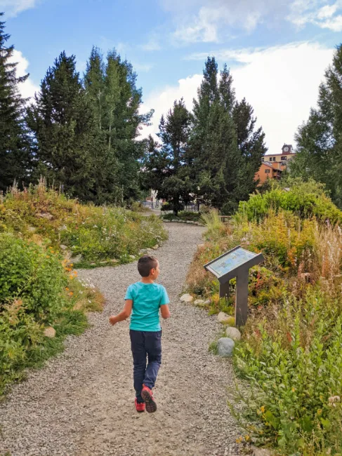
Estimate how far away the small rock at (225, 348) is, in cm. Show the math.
Endpoints: (225, 337), (225, 357)
Actual size ~ 25.0 cm
Size in the image = 357 - 337 = 20 px
Focal length ~ 320 px
Distance from the camera = focal length * actual size / size in the image = 320 * 25.0 / 20 = 400.0 cm
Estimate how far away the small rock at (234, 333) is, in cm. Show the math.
Endpoints: (225, 333), (240, 333)
Actual size ~ 20.8 cm
Size in the image = 240 - 225 = 15 px
Distance from the camera = focal length * actual size / size in the image = 320 * 20.8 / 15 = 443.7 cm
